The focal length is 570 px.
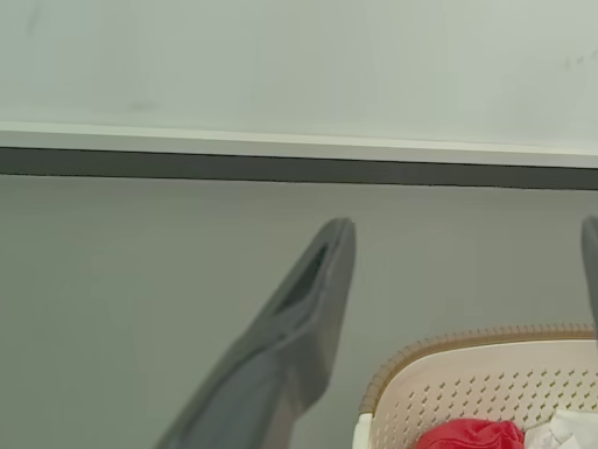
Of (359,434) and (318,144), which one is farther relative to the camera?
(318,144)

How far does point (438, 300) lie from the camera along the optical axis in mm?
627

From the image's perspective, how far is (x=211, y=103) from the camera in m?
0.68

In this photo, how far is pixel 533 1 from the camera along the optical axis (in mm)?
577

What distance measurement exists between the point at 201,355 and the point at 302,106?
0.29 meters

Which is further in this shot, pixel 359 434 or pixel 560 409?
pixel 560 409

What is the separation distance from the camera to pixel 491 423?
0.48 m

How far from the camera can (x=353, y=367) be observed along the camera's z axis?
56.6 cm

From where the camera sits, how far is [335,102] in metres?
0.67

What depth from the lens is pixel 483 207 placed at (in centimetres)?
73.4

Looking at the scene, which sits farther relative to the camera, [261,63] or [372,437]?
[261,63]

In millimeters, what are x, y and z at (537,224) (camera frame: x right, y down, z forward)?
(314, 0, 712)

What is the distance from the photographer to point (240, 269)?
0.66m

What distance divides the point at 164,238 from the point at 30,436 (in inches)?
9.15

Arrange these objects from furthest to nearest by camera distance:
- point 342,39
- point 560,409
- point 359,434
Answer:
point 342,39
point 560,409
point 359,434

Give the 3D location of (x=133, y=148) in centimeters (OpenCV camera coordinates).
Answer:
(-17.7, -8.5, 70.6)

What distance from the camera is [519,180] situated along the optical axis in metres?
0.75

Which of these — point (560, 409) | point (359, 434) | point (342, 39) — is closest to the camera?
point (359, 434)

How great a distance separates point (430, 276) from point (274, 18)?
325 millimetres

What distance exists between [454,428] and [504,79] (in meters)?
0.41

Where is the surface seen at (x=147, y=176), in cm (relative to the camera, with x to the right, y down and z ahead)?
(-17.2, -5.7, 74.8)

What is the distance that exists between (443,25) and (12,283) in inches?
19.91

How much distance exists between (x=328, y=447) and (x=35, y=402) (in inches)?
9.76
